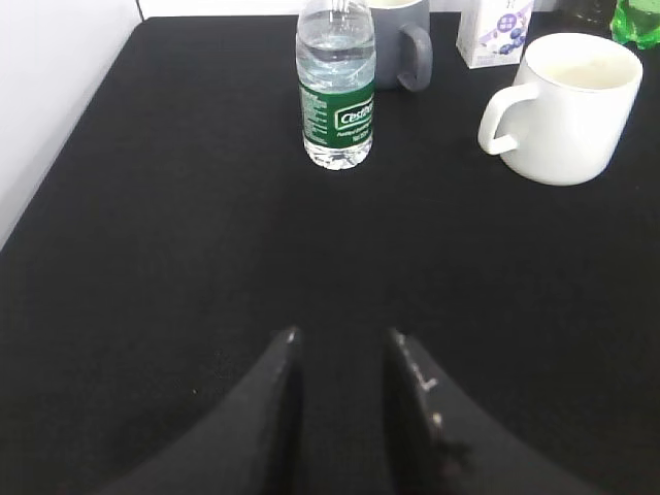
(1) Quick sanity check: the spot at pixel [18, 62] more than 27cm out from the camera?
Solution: Yep
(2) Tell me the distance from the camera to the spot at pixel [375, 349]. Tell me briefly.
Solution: The spot at pixel [375, 349] sits about 31.0cm away.
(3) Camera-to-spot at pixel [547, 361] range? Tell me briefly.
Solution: That's 30.3cm.
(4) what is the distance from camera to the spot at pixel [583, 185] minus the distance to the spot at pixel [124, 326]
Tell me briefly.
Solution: Close to 7.9cm.
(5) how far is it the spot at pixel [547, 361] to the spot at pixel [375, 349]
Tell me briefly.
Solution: The distance is about 10.1cm.
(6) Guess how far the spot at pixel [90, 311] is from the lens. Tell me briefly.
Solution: About 33.2cm from the camera.
